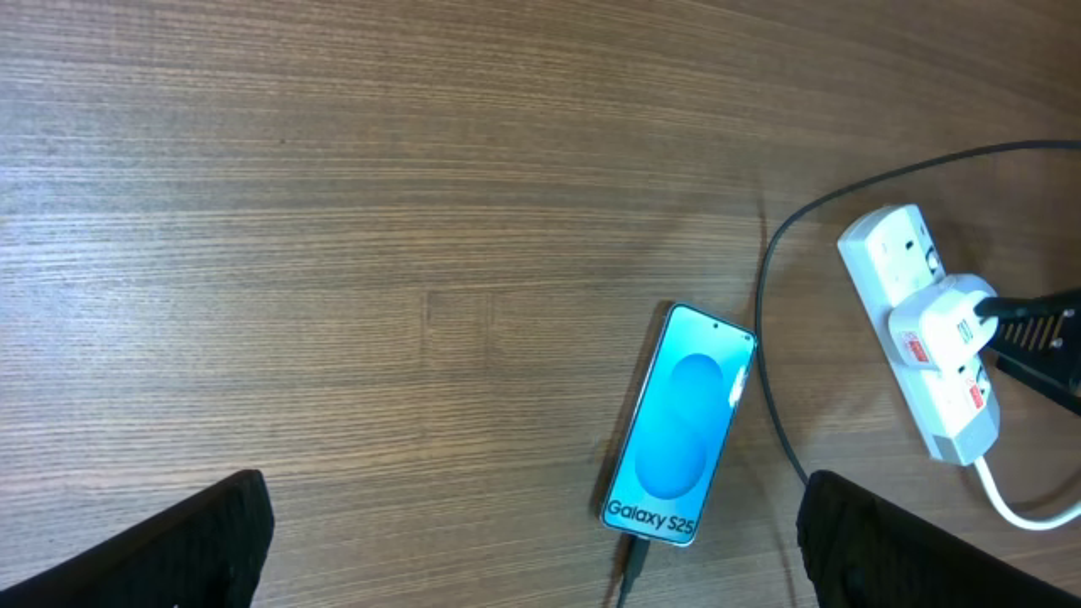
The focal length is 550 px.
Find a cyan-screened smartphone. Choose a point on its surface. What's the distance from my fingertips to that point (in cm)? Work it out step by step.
Where the fingertips would meet: at (535, 500), depth ≈ 9.5 cm
Cyan-screened smartphone: at (700, 365), depth ≈ 35.1 cm
Ahead = object depth - fingertip depth = 35.1 - 9.5 = 25.6 cm
Right of the fingertips ≈ 10.3 cm
Down from the fingertips ≈ 0.4 cm
Distance = √(ahead² + right² + down²) = √(25.6² + 10.3² + 0.4²) = 27.6 cm
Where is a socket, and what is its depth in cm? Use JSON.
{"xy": [887, 247], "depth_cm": 37.5}
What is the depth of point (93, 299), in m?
0.255
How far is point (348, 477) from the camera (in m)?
0.294
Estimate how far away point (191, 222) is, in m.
0.267
